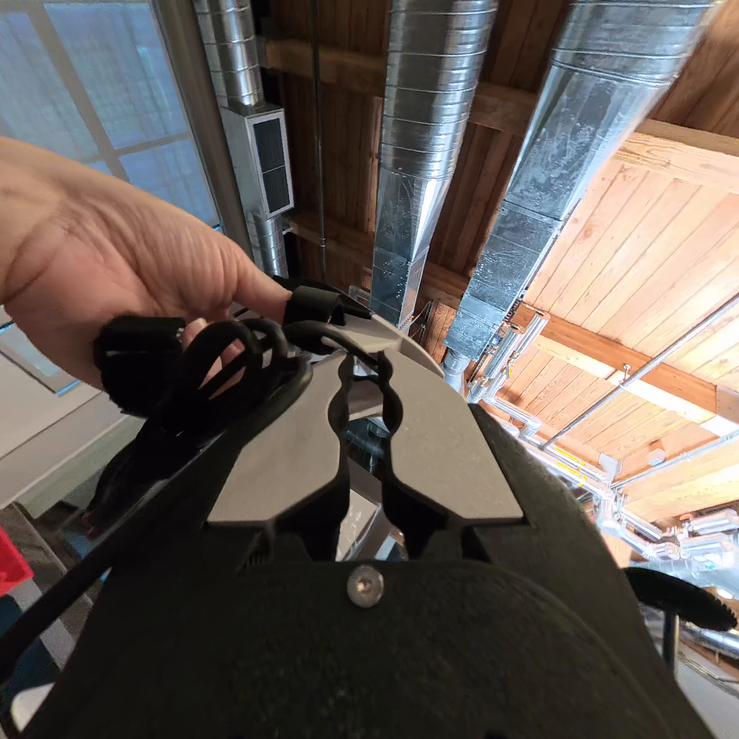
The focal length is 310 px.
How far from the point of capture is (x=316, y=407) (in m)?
0.09

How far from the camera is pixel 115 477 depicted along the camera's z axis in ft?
0.35

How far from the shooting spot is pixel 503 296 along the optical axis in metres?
1.99

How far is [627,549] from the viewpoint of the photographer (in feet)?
8.46

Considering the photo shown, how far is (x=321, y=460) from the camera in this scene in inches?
3.04

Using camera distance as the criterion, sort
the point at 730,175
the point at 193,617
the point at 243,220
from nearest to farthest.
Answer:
the point at 193,617 → the point at 730,175 → the point at 243,220

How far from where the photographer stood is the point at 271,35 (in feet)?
7.42

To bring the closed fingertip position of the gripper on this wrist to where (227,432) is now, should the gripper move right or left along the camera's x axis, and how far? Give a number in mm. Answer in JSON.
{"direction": "left", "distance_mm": 38}

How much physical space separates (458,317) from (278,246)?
1.85 m

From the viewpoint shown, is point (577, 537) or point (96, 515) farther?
point (96, 515)

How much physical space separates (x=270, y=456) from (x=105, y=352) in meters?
0.08

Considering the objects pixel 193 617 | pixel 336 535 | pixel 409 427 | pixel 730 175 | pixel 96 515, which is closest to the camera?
pixel 193 617

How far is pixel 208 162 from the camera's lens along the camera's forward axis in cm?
274.8

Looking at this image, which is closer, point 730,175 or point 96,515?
point 96,515

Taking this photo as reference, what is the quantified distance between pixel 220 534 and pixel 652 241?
264.8 cm

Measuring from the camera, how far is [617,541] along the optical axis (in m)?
2.61

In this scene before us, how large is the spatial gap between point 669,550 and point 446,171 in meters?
3.04

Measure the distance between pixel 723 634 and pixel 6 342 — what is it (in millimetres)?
6264

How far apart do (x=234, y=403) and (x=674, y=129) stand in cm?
237.8

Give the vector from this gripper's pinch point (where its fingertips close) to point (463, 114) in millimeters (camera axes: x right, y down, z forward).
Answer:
(467, -1253, 1389)

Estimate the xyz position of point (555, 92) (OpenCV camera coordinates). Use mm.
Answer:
(773, -1146, 1285)

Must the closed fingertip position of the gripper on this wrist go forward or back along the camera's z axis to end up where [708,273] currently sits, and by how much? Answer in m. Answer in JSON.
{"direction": "forward", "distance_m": 1.686}

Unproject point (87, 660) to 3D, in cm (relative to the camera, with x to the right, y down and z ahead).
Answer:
(-4.1, 4.3, 4.5)

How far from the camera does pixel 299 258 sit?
150.43 inches

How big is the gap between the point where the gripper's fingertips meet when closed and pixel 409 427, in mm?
64

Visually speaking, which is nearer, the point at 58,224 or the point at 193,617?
the point at 193,617

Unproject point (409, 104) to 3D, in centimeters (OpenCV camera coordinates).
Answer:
(19.6, -130.2, 152.4)
